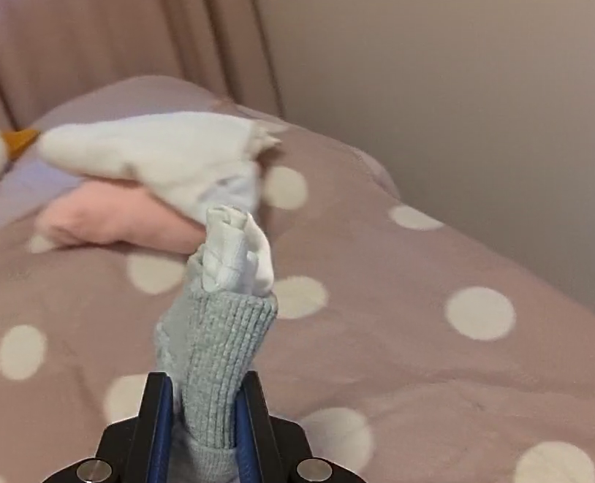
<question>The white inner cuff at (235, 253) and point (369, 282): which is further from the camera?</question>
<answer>I think point (369, 282).</answer>
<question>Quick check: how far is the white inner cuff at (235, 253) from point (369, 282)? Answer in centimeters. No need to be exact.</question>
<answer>It's about 37 centimeters.</answer>
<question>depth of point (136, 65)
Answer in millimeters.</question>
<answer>1178 millimeters from the camera.</answer>
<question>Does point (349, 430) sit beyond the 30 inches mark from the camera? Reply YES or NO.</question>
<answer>NO</answer>
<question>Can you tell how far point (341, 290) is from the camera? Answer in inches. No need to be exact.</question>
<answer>Approximately 19 inches.</answer>
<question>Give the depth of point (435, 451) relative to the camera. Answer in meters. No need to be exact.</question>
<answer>Estimated at 0.31 meters.</answer>
